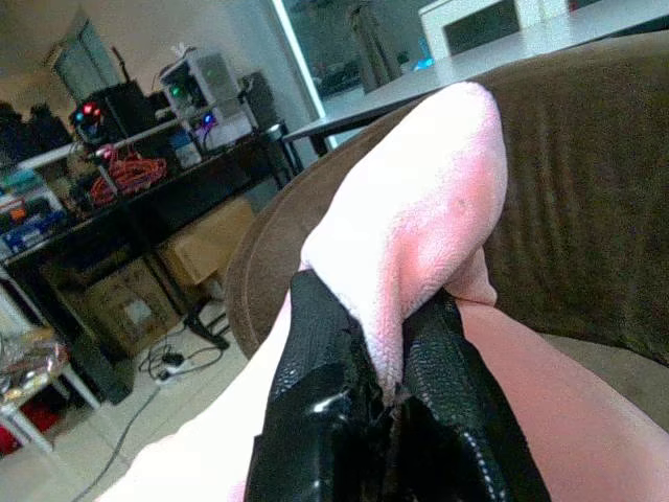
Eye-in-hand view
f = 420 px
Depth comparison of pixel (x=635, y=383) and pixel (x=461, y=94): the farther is pixel (x=635, y=383).
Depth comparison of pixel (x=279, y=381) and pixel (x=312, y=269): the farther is pixel (x=312, y=269).
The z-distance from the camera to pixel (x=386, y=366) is 6 centimetres.
